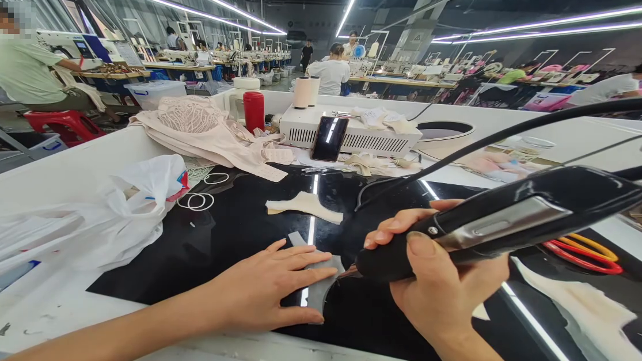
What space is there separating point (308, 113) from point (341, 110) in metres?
0.11

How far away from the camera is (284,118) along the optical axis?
520 millimetres

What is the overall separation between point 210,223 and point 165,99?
1.224 feet

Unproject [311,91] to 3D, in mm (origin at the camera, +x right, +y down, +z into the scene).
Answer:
(-37, -386, 599)

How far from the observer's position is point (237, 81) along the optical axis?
23.02 inches

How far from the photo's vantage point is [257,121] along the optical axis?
0.57m

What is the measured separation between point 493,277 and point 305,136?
0.52 meters

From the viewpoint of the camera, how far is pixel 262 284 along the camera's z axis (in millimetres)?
178

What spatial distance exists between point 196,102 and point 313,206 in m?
0.37

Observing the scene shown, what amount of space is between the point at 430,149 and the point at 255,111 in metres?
0.58

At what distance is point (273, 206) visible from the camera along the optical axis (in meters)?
0.33

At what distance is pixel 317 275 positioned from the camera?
22.4cm

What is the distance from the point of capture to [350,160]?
53.7 cm

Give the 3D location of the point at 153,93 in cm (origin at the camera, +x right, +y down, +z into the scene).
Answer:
(-163.8, -115.1, 146.6)

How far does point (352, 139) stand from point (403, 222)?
444mm

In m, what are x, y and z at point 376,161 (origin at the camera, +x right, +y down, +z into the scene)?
(0.142, -0.066, 0.528)

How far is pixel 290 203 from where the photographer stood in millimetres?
342

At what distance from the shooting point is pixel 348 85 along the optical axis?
9.471 ft
